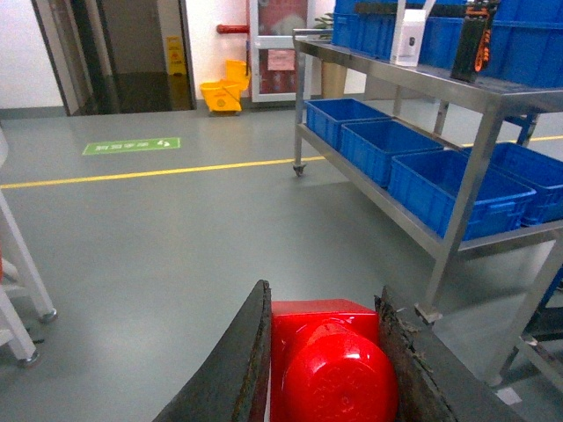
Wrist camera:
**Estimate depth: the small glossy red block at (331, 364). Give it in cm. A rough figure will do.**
7 centimetres

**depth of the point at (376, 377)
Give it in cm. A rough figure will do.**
7 centimetres

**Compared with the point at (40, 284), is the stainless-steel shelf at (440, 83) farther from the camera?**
Nope

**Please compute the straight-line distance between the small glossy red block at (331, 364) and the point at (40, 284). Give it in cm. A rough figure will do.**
158 centimetres

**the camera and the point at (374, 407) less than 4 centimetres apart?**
Nope

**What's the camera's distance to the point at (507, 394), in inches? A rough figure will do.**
46 inches

